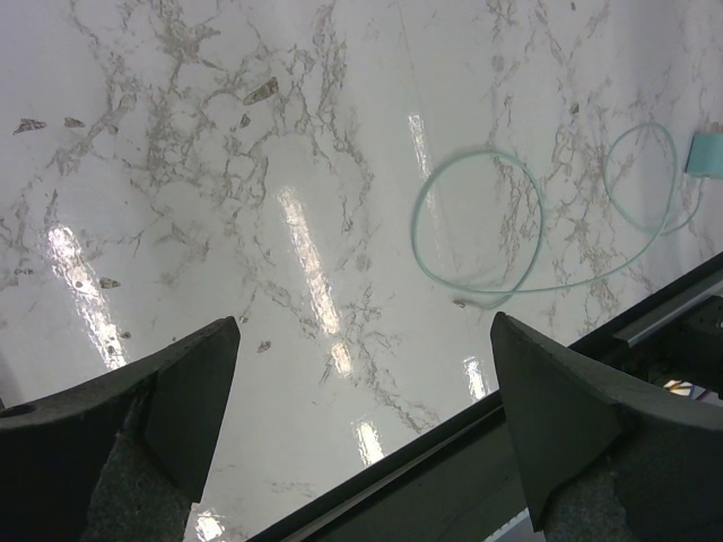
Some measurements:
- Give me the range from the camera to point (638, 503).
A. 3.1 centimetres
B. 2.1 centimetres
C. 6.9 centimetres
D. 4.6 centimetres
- C. 6.9 centimetres
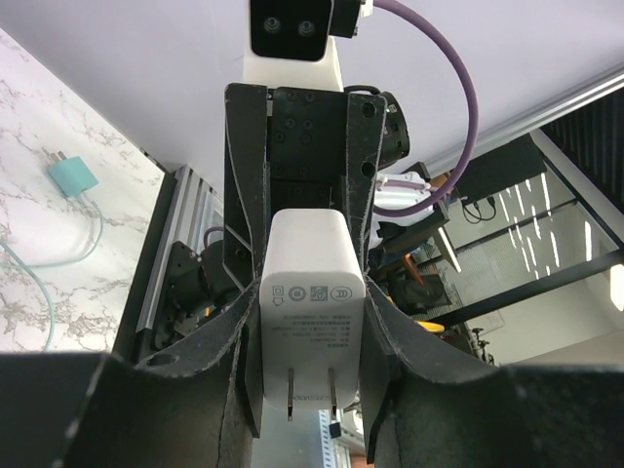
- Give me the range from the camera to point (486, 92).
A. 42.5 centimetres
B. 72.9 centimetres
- B. 72.9 centimetres
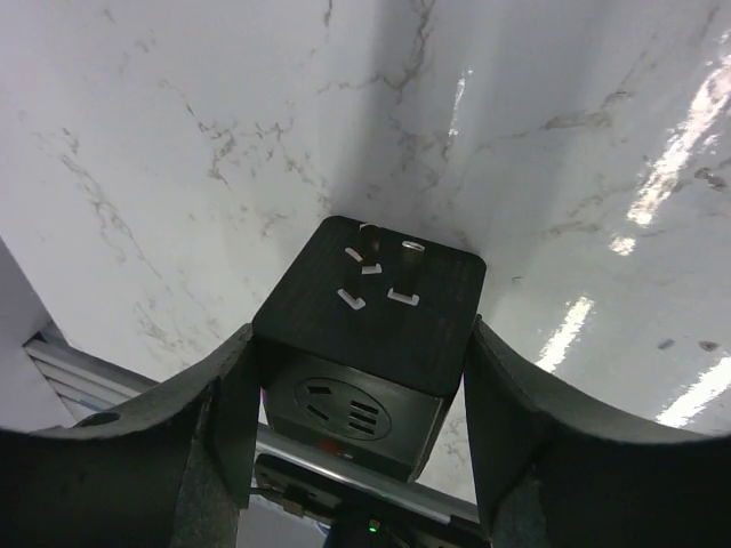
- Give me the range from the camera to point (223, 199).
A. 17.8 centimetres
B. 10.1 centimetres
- A. 17.8 centimetres
